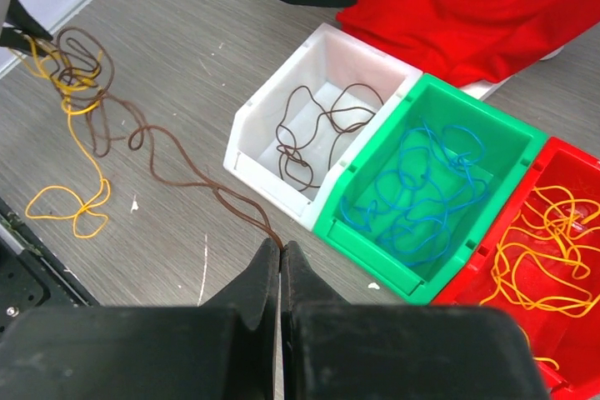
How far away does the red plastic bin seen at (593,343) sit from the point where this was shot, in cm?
Approximately 26.7 centimetres
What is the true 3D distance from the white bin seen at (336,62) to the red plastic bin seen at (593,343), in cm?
Approximately 34.2 centimetres
